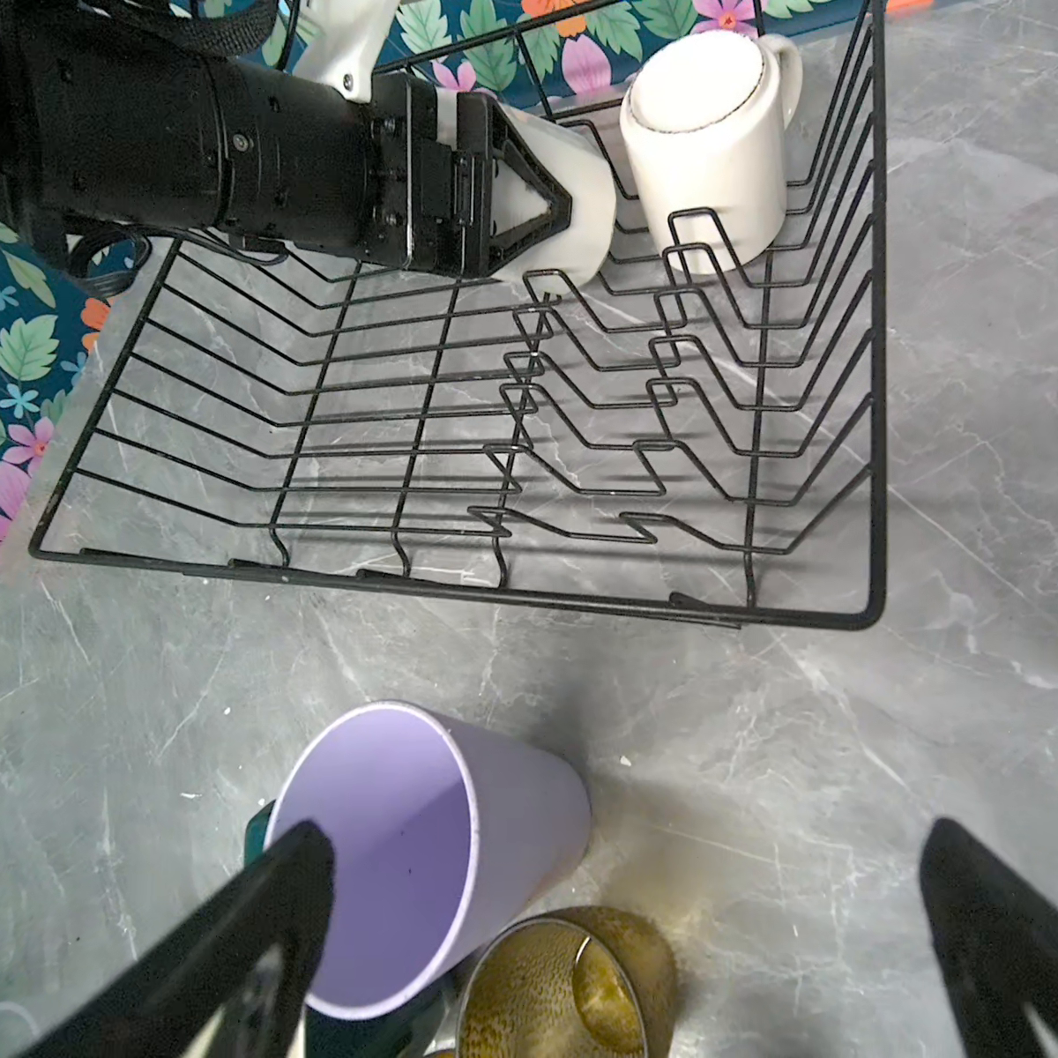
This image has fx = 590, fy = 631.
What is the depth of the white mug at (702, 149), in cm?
30.6
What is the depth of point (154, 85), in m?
0.181
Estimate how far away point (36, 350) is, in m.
0.642
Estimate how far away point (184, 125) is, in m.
0.188
